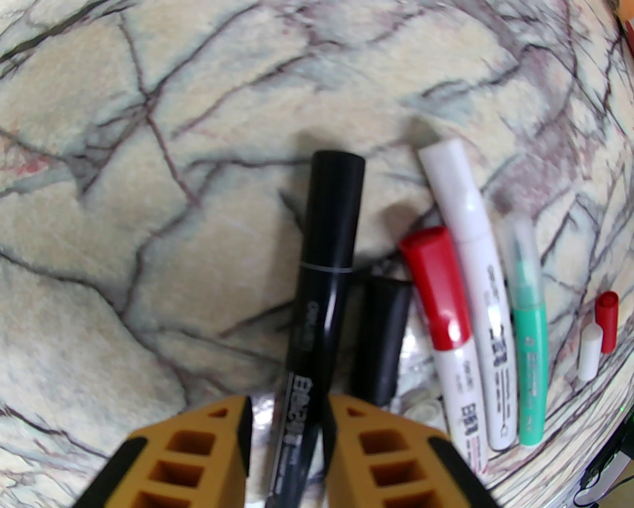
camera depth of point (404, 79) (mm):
96
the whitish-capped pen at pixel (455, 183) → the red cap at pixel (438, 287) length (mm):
31
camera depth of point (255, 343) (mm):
100
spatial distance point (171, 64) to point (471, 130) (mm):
105
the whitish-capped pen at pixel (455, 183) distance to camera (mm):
86
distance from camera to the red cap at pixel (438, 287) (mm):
87
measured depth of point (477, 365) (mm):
93
